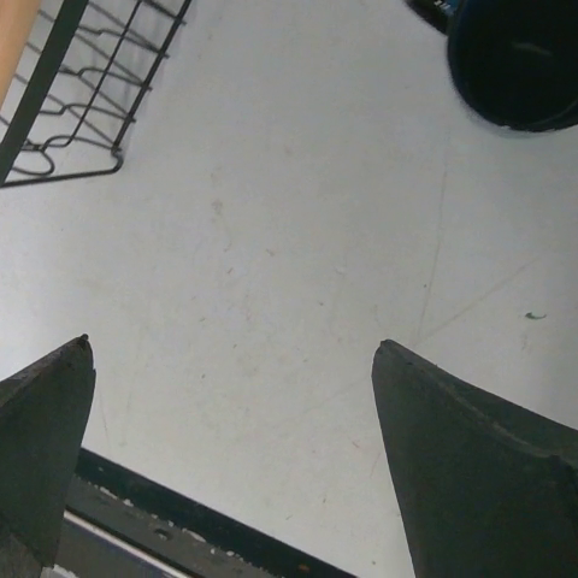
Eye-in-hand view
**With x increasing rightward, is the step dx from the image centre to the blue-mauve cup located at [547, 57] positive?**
yes

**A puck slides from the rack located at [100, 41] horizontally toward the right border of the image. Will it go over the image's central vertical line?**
yes

